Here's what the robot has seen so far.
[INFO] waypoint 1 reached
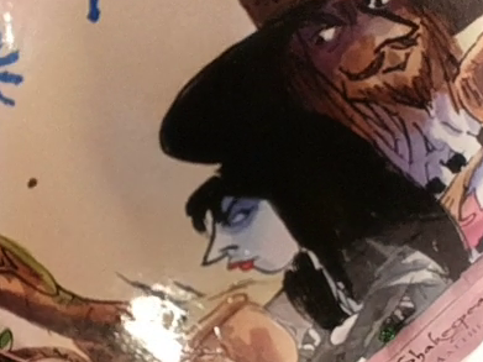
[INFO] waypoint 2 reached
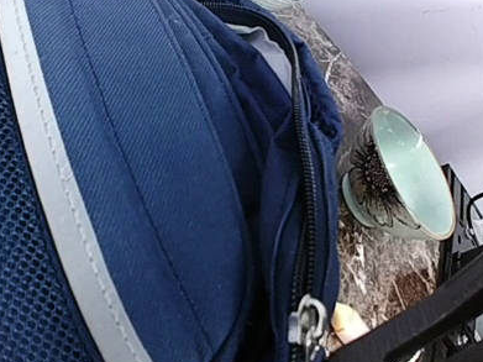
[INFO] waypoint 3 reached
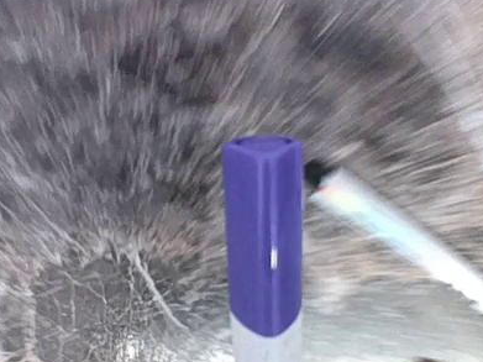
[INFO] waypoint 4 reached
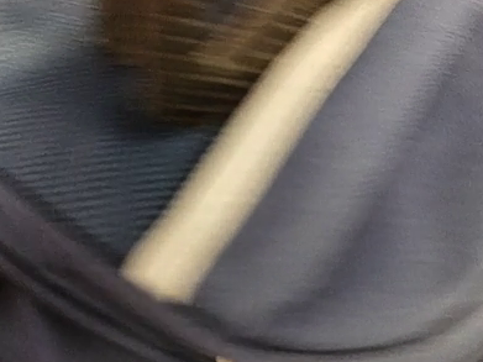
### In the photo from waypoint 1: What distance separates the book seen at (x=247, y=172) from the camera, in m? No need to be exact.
Looks like 0.07 m.

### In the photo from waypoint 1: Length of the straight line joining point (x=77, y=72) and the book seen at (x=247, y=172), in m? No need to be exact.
Roughly 0.03 m.

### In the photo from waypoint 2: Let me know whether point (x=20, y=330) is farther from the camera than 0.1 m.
No.

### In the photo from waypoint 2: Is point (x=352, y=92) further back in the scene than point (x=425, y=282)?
Yes.

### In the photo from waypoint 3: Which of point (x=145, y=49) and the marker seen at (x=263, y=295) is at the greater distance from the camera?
Point (x=145, y=49) is more distant.

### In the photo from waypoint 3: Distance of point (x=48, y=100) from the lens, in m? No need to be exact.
I'd estimate 0.15 m.

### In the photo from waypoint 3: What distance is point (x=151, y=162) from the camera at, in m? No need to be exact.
It's about 0.15 m away.

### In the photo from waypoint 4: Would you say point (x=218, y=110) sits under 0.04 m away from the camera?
No.

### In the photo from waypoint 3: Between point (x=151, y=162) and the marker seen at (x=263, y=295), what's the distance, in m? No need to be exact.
It comes to 0.09 m.

